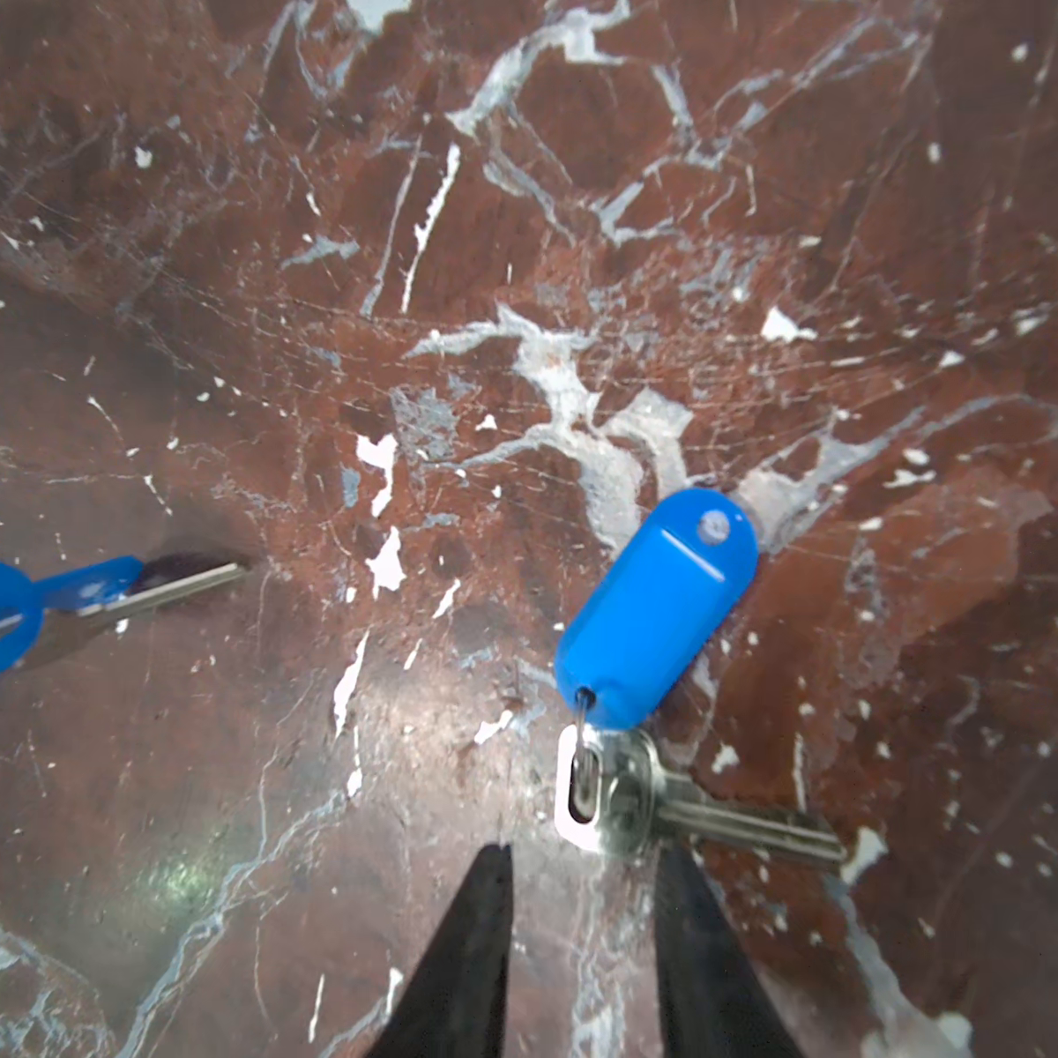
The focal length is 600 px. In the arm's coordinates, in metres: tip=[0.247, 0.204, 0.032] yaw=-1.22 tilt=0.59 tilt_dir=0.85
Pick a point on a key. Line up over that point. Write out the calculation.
Key: pixel (721, 821)
Where the gripper would land: (619, 812)
Offset right in the image ≈ 0.021 m
Offset up in the image ≈ 0.001 m
Image right, in the arm's axes = (cos(yaw), sin(yaw)) = (cos(-1.22), sin(-1.22)) = (0.344, -0.939)
Image up, in the arm's axes = (-sin(yaw), cos(yaw)) = (0.939, 0.344)
Move = offset right × image right + offset up × image up = 0.021 × (0.344, -0.939) + 0.001 × (0.939, 0.344) = (0.008, -0.019) m
Goal = tip + move = (0.247, 0.204) + (0.008, -0.019) = (0.255, 0.185) m
Length of the move = √(0.008² + (-0.019)²) = 0.021 m
Lined up already (within 0.02 m)? 0.021 ≥ 0.02, so no
